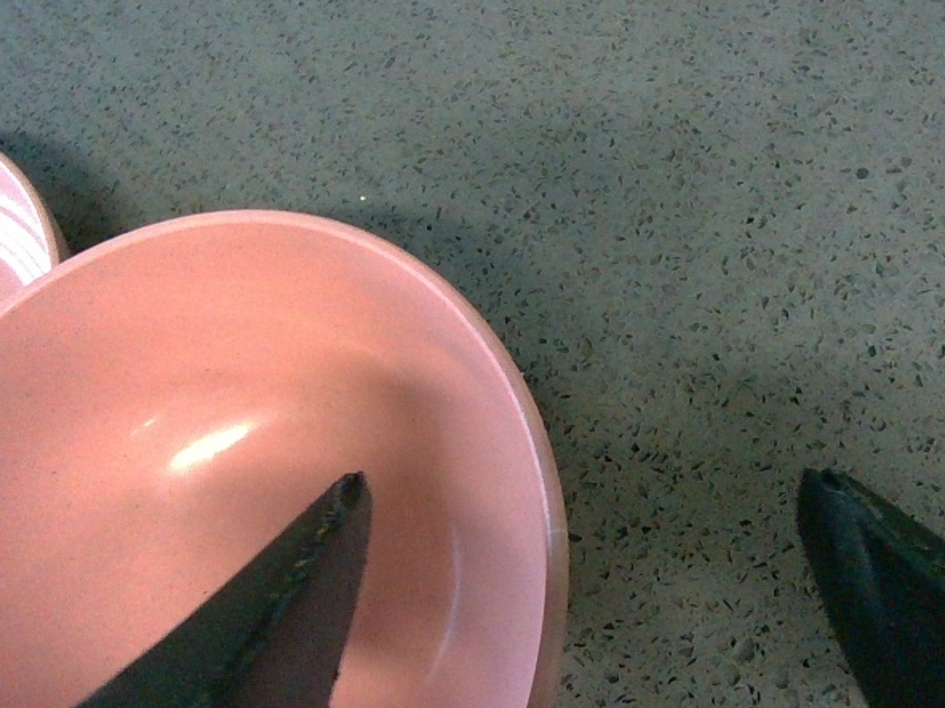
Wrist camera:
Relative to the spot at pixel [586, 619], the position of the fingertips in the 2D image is higher.
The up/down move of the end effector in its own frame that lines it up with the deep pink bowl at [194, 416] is 24 mm down.
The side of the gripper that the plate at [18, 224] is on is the left.
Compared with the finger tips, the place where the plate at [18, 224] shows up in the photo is higher.
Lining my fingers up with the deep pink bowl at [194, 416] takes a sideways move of 86 mm left.
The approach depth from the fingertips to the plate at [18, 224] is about 104 mm.
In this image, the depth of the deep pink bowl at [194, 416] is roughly 156 mm.
